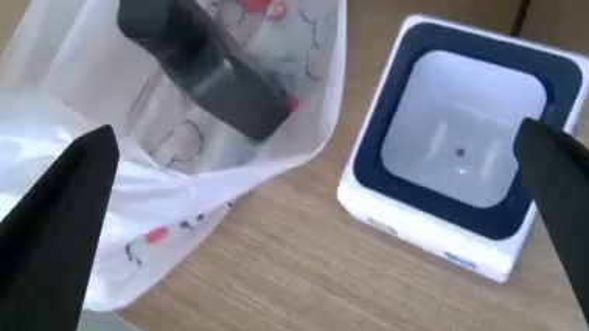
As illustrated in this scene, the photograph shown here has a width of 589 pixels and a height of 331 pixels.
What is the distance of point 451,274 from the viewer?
280 millimetres

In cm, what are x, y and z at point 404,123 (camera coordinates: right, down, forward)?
(5.3, -2.0, 24.7)

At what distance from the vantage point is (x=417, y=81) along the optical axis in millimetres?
251

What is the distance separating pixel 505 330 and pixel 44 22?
1.090 ft

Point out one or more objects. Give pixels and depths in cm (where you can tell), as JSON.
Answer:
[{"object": "bottle", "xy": [204, 59], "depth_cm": 25.3}, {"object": "scanner", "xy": [470, 143], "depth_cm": 23.8}, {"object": "bag", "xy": [53, 149]}]

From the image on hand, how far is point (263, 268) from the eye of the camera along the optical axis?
31.2 centimetres

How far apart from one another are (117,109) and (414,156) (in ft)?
0.75

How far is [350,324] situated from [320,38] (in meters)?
0.18

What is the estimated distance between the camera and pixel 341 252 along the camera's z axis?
0.30 meters

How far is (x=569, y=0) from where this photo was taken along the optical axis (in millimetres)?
302

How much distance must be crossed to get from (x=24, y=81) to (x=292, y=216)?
203mm

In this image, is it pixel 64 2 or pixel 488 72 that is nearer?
pixel 488 72

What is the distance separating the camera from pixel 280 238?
1.029 feet

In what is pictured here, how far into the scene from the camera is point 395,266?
0.948 feet

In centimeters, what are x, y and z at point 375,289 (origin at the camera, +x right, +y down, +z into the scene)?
(4.5, 7.0, 28.9)

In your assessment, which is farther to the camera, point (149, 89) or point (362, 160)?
point (149, 89)

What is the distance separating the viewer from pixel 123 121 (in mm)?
365
